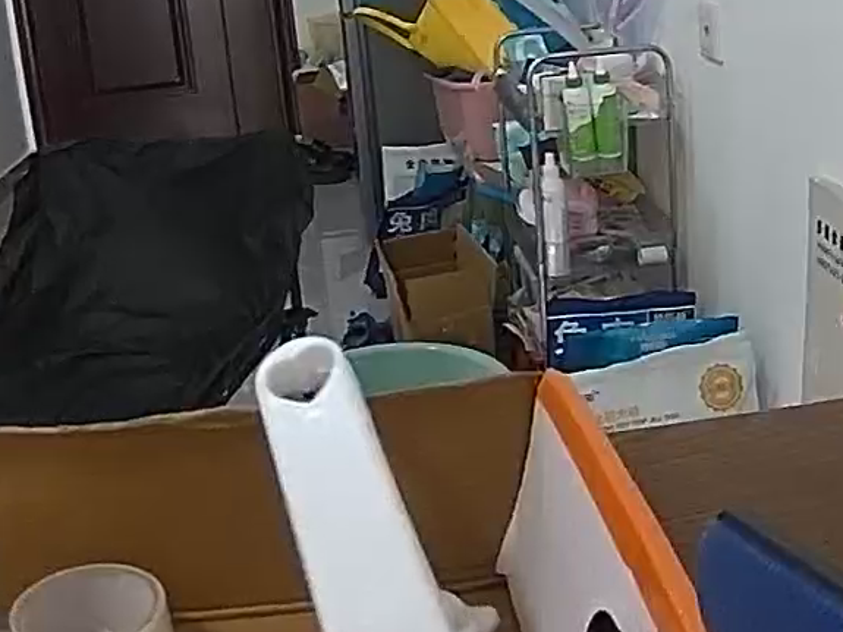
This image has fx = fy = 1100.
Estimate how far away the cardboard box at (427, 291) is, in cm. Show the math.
Actual size ≈ 21.2 cm
Edge pixels: (387, 291), (494, 291)
Apparent size = 494 - 387 = 107 px
Depth = focal length · actual size / apparent size = 1100 · 21.2 / 107 = 217.9 cm
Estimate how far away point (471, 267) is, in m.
2.109
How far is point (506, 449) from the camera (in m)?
0.304
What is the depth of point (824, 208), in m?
1.216
